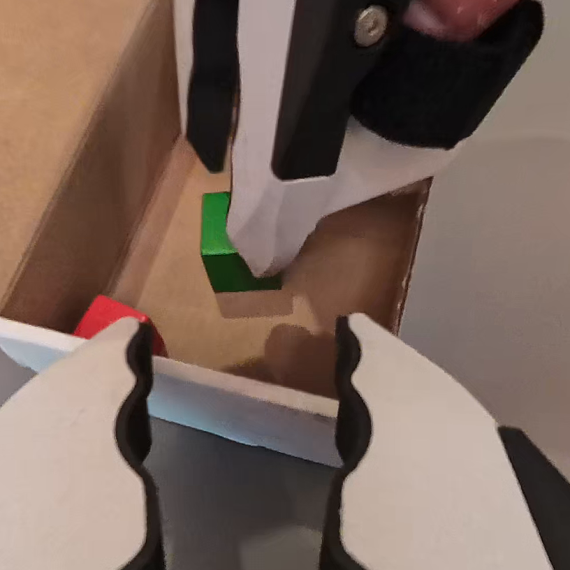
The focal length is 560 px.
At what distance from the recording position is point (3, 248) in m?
0.160

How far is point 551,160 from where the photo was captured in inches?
8.88

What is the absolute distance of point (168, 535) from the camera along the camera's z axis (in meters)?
0.164

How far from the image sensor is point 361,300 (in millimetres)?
201

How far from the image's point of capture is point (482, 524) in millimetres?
73

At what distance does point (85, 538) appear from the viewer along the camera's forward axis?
2.65 inches

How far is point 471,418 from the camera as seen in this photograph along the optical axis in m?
0.093

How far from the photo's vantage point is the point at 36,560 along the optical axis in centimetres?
6.4

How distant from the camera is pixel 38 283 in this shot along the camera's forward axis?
0.550 ft
